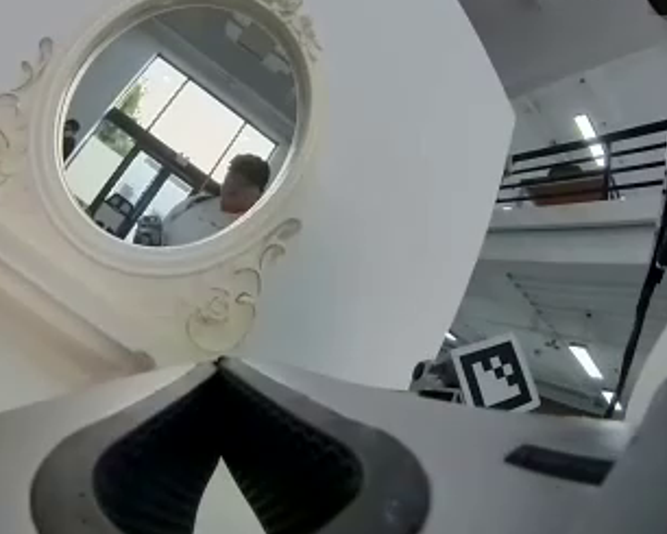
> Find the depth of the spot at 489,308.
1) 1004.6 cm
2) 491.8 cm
2
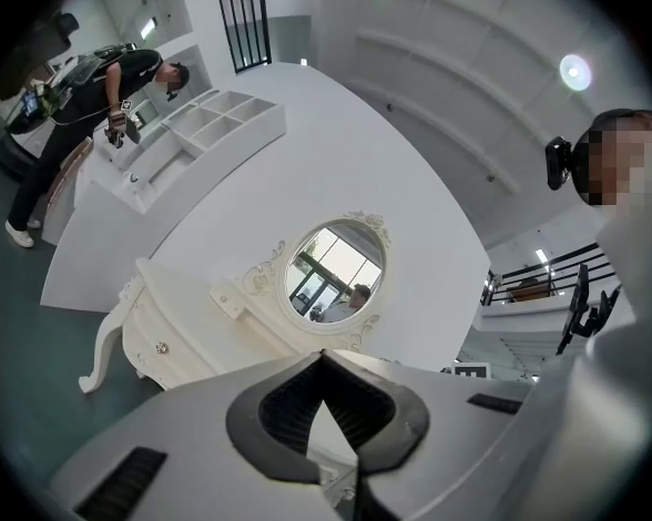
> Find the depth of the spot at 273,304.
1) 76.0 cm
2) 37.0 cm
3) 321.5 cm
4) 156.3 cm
1
